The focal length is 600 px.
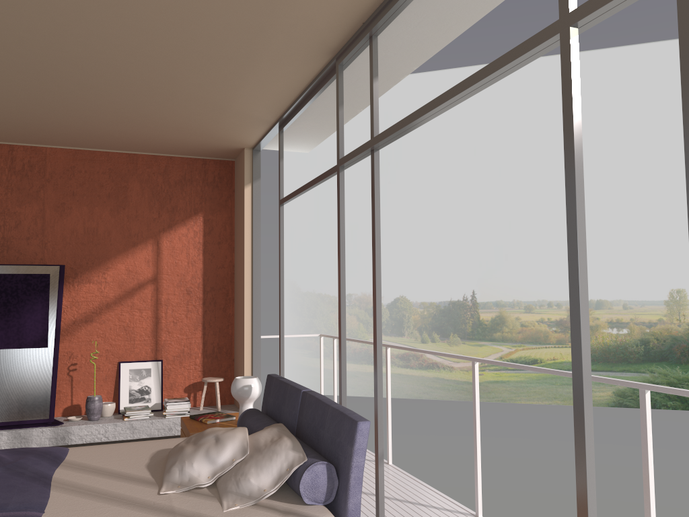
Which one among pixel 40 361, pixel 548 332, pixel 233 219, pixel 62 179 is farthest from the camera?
pixel 548 332

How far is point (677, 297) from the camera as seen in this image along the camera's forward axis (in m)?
20.2

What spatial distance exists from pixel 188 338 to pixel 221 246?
1.14m

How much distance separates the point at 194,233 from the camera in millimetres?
6911

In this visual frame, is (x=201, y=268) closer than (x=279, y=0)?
No

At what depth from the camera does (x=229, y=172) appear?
711cm

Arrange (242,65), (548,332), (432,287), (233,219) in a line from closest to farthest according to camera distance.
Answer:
1. (242,65)
2. (233,219)
3. (548,332)
4. (432,287)

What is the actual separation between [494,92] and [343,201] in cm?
2024

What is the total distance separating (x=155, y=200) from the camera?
678cm

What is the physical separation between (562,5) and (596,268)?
815 inches

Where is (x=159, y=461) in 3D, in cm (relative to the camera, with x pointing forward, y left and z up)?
(337, 104, -115)

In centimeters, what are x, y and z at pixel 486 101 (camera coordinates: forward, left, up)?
(2264, -537, 596)

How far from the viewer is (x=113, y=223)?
6605 millimetres

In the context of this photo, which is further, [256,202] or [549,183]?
[549,183]

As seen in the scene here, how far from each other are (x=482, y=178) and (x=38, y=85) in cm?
1947

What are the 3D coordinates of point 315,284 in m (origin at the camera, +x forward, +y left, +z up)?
(24.39, 1.17, -1.06)

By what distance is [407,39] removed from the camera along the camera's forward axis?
3.90 metres

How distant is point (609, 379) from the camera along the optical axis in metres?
2.81

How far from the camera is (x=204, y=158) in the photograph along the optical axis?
701 cm

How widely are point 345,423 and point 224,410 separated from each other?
416 cm

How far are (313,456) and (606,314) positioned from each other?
20.4 m

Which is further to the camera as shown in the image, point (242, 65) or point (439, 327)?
point (439, 327)

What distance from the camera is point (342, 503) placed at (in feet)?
8.59
